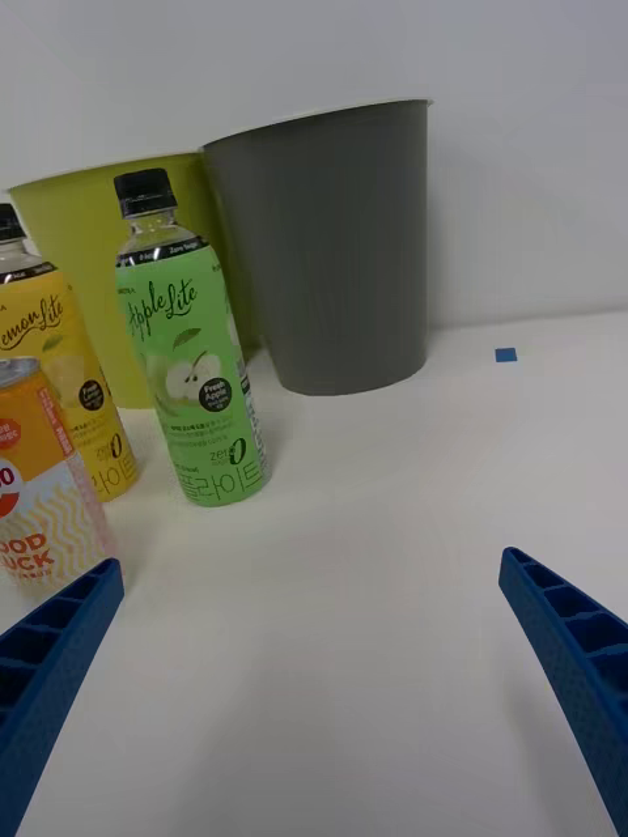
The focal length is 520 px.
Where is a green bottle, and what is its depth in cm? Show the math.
Position in the image: (196, 374)
Opposite edges: (142, 183), (223, 505)
Span in the image = √((223 - 142)² + (505 - 183)²) = 332 px
Physical span ≈ 19.9 cm
Depth = focal length × physical span / span in the image = 520 × 19.9 / 332 = 31.2 cm
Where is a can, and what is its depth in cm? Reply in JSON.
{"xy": [34, 504], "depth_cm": 23.1}
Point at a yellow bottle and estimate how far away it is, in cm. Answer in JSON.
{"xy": [64, 386], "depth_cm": 33.7}
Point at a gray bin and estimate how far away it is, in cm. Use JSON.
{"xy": [334, 255], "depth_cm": 41.8}
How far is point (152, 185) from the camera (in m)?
0.277
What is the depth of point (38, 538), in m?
0.236
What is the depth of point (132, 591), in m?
0.281
